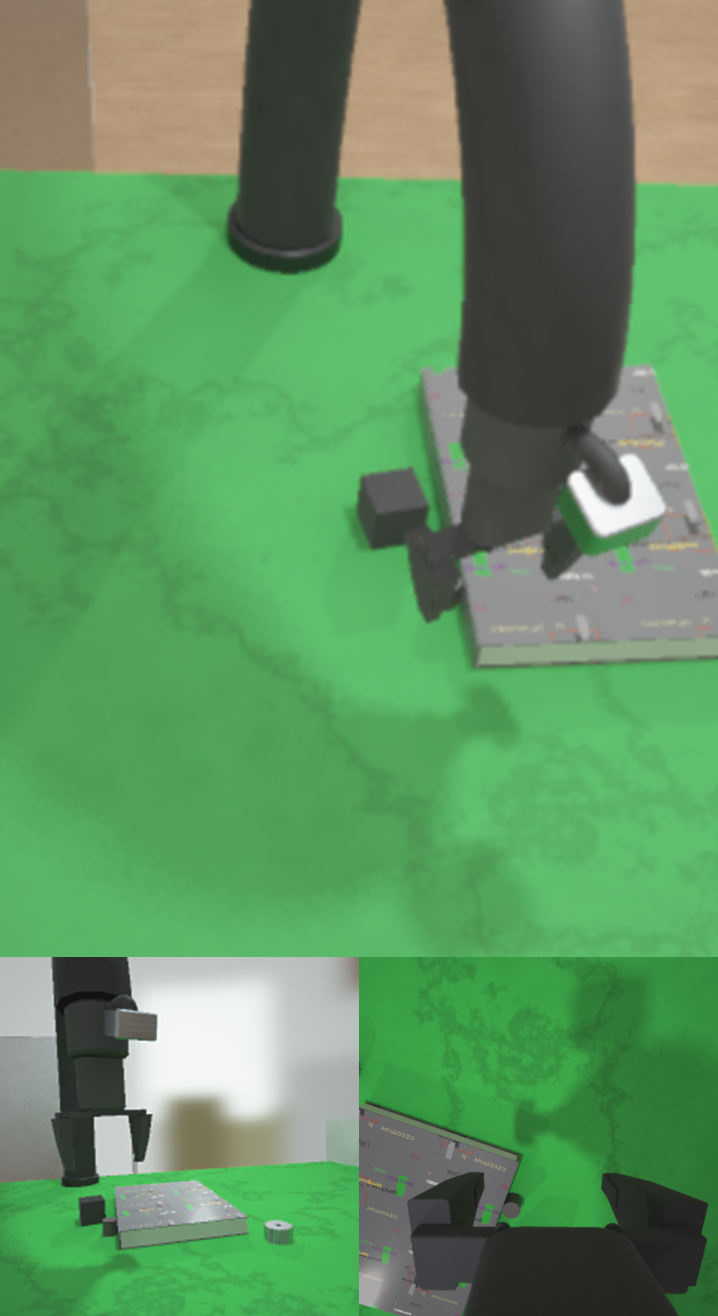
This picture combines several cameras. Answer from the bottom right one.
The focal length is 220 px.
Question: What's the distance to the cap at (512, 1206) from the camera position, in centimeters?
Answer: 22.9

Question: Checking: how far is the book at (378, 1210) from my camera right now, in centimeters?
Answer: 22.3

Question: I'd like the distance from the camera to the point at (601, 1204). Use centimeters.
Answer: 25.4

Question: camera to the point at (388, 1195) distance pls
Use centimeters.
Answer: 21.9

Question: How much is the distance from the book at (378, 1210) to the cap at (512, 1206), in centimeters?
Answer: 14.2

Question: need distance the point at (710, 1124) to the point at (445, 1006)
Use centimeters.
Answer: 27.8

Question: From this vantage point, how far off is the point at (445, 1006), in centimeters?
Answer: 19.6

